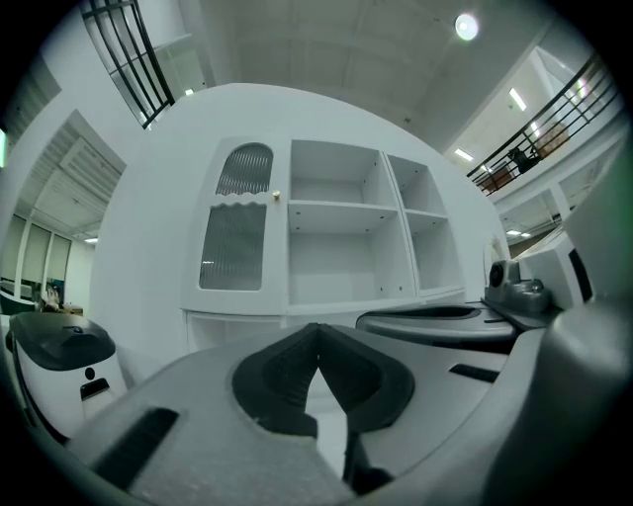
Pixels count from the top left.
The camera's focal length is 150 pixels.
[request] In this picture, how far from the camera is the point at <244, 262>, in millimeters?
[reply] 368 mm
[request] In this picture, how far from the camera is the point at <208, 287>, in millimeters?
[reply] 336 mm
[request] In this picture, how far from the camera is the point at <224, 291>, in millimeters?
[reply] 331 mm
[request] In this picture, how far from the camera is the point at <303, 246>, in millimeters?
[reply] 646 mm
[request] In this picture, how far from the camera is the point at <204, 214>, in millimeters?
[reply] 378 mm
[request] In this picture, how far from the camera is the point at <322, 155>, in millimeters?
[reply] 594 mm
